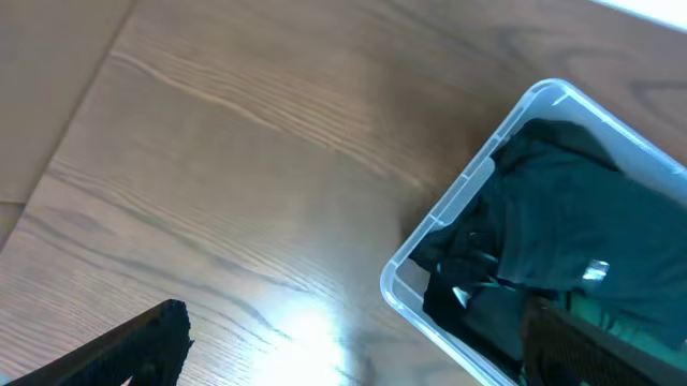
> Check the distance from my fingertips to the black garment located at (569,216). Use a full sentence.
The straight-line distance between the gripper tips and the black garment located at (569,216) is 12.0 inches.
